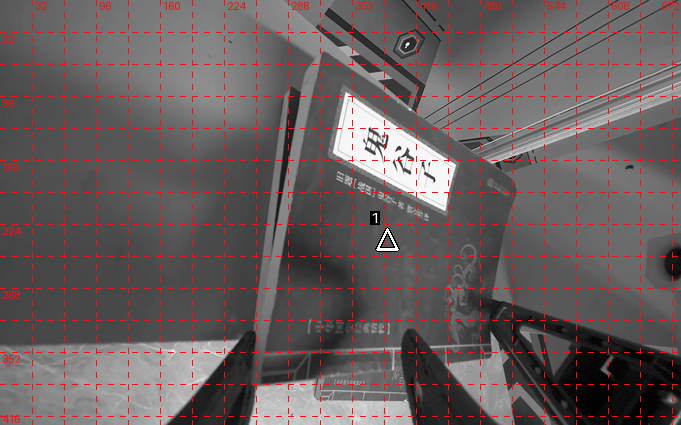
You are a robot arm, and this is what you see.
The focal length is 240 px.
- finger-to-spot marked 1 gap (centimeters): 5
